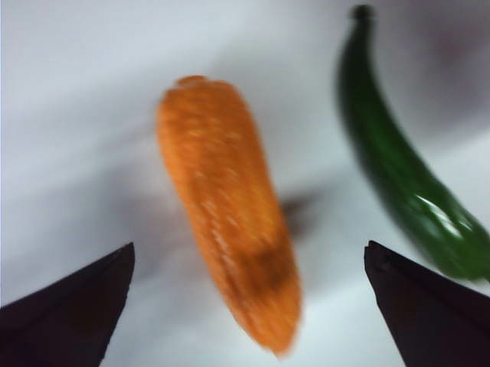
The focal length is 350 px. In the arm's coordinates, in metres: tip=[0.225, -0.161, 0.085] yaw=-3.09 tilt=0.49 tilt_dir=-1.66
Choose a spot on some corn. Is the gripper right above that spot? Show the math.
Corn: at (230, 207)
Where the gripper would land: (248, 251)
Offset right in the picture ≈ -0.007 m
Offset up in the picture ≈ 0.018 m
Picture right, in the arm's axes = (cos(yaw), sin(yaw)) = (cos(-3.09), sin(-3.09)) = (-0.999, -0.052)
Picture up, in the arm's axes = (-sin(yaw), cos(yaw)) = (0.052, -0.999)
Move = offset right * picture right + offset up * picture up = -0.007 * (-0.999, -0.052) + 0.018 * (0.052, -0.999) = (0.008, -0.018) m
New position = tip + move = (0.225, -0.161) + (0.008, -0.018) = (0.233, -0.179) m
Length of the move = sqrt(0.008^2 + (-0.018)^2) = 0.01970 m
Lined up (within 0.02 m)? 0.01970 < 0.02, so yes
